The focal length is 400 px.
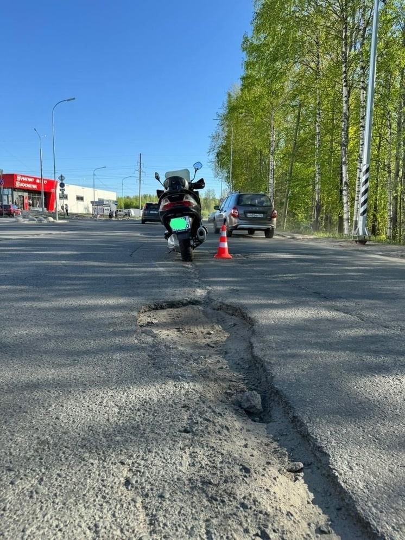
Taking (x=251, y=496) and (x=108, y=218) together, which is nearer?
(x=251, y=496)

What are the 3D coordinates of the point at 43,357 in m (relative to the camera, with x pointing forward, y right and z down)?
(2.76, -1.10, 0.61)

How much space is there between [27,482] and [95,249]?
27.0 feet

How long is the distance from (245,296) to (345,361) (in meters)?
2.09

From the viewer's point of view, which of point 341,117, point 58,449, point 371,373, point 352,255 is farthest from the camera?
point 341,117

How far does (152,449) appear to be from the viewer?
1.73 metres

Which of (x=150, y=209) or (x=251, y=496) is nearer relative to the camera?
(x=251, y=496)

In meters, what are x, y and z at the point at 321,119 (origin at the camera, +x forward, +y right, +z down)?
(22.30, 6.63, -8.46)

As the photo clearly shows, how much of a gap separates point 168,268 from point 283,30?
17087 mm

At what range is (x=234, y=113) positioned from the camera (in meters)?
32.8

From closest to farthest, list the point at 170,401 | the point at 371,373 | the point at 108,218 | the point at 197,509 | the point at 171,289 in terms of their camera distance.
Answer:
the point at 197,509
the point at 170,401
the point at 371,373
the point at 171,289
the point at 108,218

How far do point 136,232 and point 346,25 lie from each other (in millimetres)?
12085

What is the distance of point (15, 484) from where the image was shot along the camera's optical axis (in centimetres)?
150

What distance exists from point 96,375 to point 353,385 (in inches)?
61.5

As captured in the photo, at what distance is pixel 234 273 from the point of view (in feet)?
21.4

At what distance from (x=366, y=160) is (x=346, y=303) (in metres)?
10.1

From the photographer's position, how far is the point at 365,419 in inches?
79.3

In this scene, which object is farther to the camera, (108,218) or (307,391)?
(108,218)

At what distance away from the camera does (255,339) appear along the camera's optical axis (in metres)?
3.23

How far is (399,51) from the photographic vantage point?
14.7m

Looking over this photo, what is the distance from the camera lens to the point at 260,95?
25.5 m

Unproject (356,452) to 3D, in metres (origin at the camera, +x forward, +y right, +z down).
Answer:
(1.73, 0.67, 0.79)

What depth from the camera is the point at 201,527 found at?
132 cm
